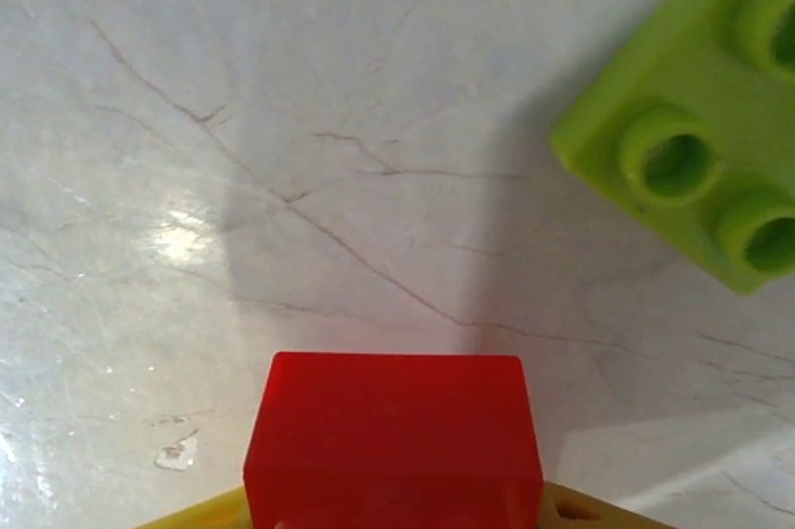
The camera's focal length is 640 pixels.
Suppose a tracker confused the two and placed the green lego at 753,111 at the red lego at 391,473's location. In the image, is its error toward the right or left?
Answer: Left.
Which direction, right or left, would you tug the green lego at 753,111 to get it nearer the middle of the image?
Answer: Left.
